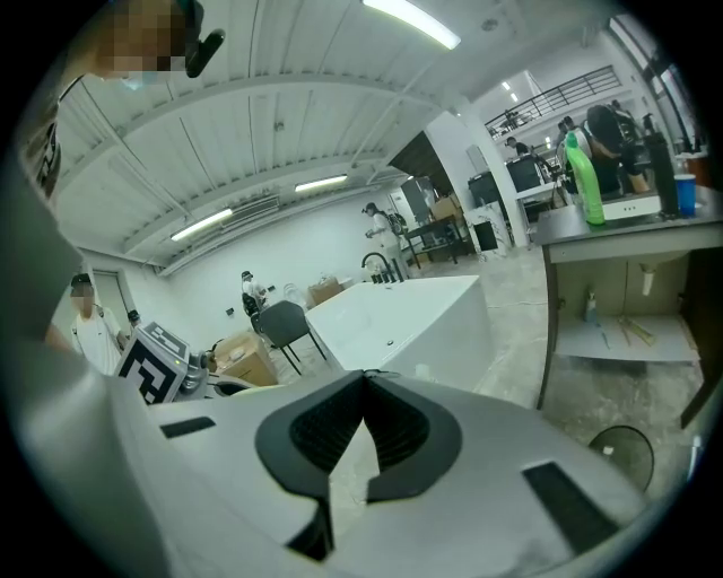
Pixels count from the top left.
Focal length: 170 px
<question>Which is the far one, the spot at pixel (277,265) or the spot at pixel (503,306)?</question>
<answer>spot at pixel (277,265)</answer>
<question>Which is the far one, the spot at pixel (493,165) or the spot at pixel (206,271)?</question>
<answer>spot at pixel (206,271)</answer>
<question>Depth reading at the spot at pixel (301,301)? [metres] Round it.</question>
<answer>3.9</answer>
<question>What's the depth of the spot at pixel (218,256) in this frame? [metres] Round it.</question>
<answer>3.2</answer>
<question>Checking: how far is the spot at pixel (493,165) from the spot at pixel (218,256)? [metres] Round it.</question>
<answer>5.5</answer>
